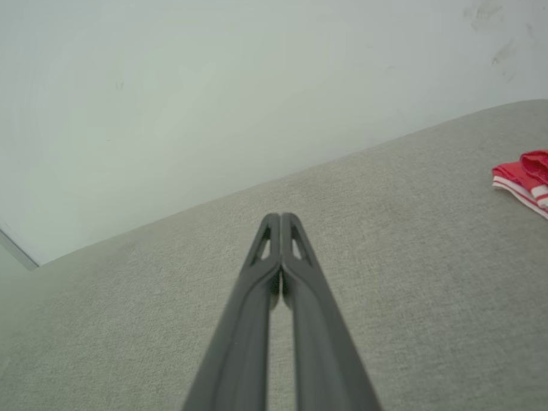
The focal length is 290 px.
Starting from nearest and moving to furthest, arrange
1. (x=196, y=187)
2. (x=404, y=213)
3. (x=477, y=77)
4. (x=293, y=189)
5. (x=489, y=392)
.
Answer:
(x=489, y=392) → (x=404, y=213) → (x=293, y=189) → (x=477, y=77) → (x=196, y=187)

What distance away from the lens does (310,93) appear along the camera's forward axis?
608 mm

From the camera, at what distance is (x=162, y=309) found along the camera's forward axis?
0.312 m

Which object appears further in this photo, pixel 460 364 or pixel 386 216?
pixel 386 216

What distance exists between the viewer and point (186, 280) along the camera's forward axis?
1.103ft

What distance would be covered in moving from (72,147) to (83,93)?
0.149 meters

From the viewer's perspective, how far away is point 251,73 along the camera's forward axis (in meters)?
0.600

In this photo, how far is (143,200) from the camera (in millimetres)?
792

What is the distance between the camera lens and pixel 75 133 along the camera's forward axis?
2.336ft

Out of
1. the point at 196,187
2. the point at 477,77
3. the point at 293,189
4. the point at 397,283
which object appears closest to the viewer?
the point at 397,283

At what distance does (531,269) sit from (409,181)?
0.155m

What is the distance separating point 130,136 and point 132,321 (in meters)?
0.520

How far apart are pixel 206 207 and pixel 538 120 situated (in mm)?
489

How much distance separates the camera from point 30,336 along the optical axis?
378mm

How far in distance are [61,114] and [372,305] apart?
803 mm

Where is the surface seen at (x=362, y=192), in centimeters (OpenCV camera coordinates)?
(10.5, -1.6, 34.8)

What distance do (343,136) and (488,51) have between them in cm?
30.7

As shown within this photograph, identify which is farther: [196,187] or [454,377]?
[196,187]

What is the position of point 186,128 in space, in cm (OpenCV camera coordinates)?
(-20.2, -17.8, 67.4)

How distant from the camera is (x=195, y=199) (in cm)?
76.9

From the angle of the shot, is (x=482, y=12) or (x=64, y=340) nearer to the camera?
(x=64, y=340)

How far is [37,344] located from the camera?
0.353 metres

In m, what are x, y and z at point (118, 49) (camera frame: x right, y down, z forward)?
(-0.324, -0.327, 0.603)
